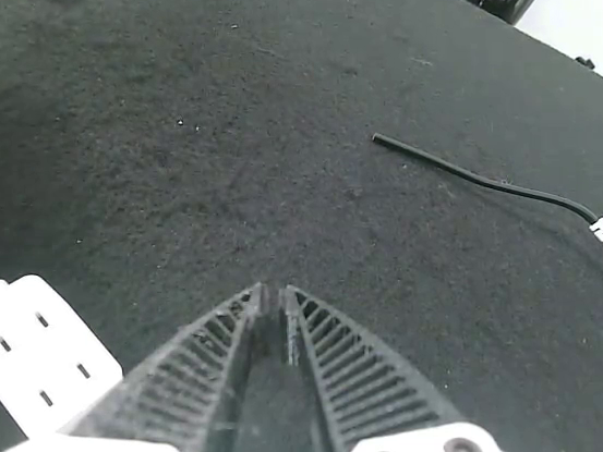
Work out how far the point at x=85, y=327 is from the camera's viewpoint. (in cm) The camera is 17.0 cm from the point at x=85, y=327.
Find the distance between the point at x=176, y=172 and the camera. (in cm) 21.3 cm from the camera.
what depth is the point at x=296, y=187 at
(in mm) The depth is 227 mm.
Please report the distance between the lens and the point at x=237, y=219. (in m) It's roughly 0.211 m from the lens.
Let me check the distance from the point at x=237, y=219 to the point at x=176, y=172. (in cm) Looks like 3.3 cm.
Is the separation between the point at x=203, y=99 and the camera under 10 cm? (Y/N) N
